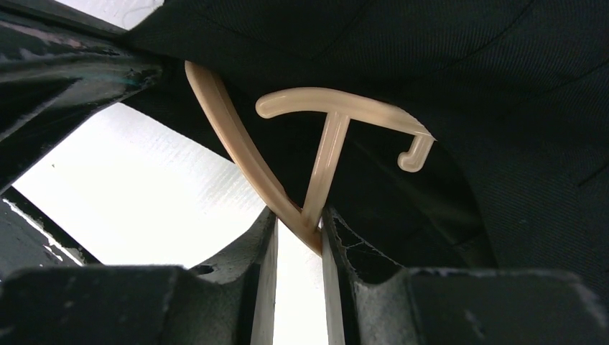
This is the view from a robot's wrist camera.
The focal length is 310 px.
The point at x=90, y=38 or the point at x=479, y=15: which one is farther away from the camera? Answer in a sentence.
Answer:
Out of the point at x=90, y=38 and the point at x=479, y=15, the one further from the camera is the point at x=479, y=15.
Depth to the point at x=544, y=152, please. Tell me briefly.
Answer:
The camera is separated from the point at x=544, y=152 by 12.5cm.
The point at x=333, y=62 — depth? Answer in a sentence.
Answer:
The camera sees the point at x=333, y=62 at a depth of 11.9cm.
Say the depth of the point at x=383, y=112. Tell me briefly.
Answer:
The point at x=383, y=112 sits 11.7cm from the camera.
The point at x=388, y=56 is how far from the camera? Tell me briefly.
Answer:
The scene depth at the point at x=388, y=56 is 11.9cm.
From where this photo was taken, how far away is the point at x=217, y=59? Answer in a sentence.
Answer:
Relative to the camera, the point at x=217, y=59 sits at a depth of 11.0cm.
